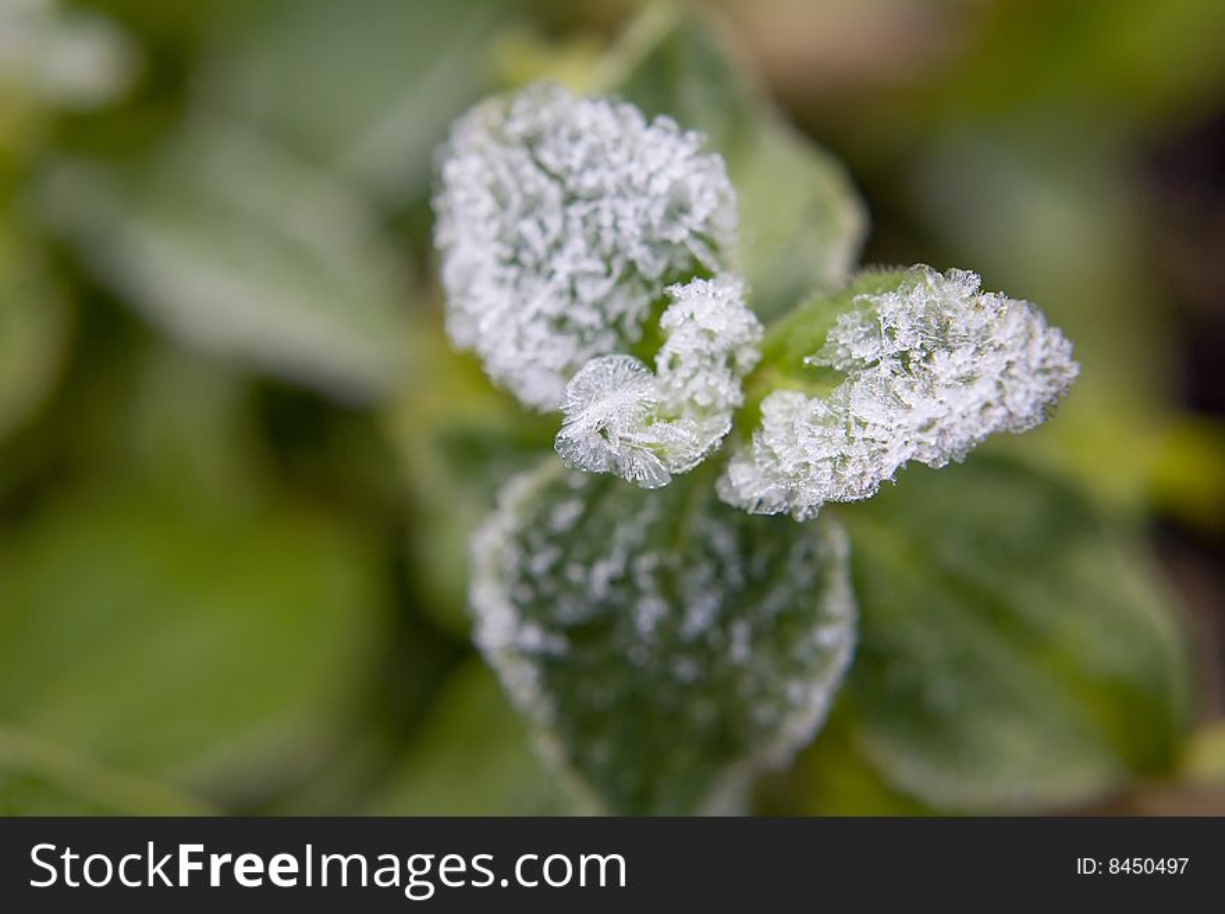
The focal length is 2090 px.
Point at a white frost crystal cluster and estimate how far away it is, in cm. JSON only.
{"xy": [902, 393], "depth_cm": 7.0}
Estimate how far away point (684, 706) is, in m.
0.084
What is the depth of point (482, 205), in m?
0.078
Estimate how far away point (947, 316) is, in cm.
7.1
